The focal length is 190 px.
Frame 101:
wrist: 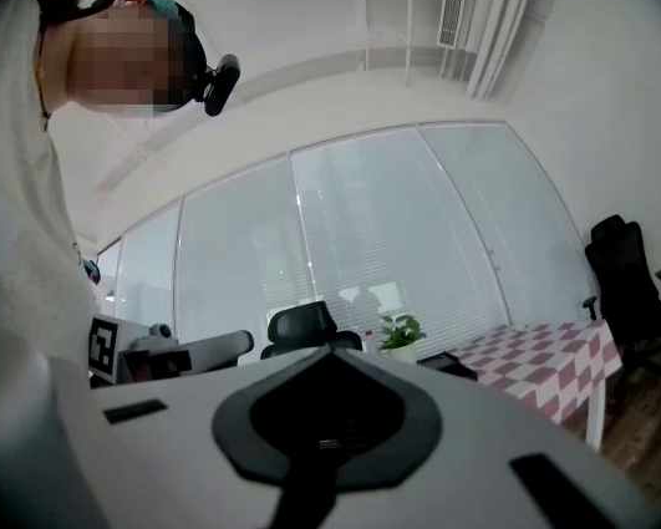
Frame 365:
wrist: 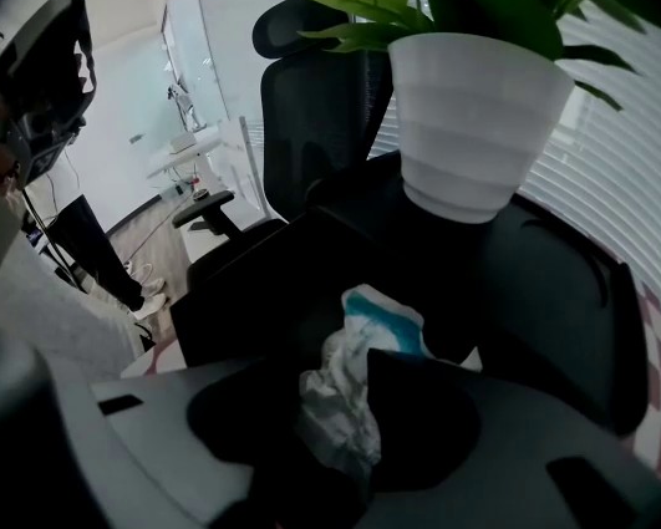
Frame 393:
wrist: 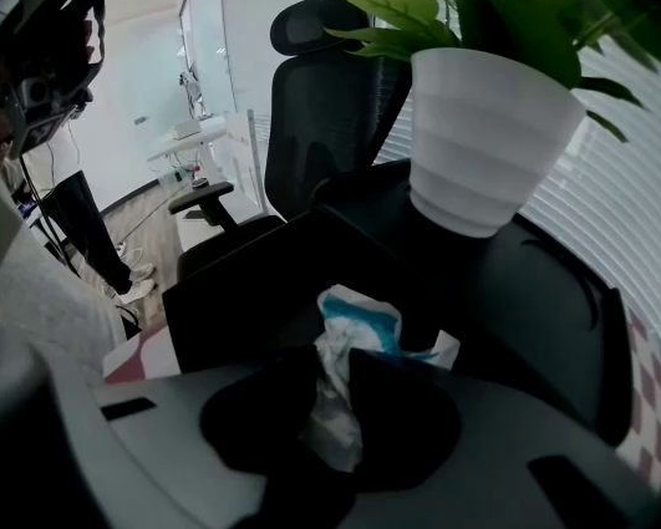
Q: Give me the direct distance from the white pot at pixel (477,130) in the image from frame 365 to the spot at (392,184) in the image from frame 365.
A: 8.5 centimeters
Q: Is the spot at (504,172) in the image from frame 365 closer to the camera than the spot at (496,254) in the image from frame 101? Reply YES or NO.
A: YES
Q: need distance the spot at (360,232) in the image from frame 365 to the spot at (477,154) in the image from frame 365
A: 7.6 centimeters
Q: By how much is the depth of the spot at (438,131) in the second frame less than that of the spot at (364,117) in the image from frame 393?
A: 22.4 centimeters
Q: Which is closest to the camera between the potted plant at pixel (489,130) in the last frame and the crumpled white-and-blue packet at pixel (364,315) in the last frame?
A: the potted plant
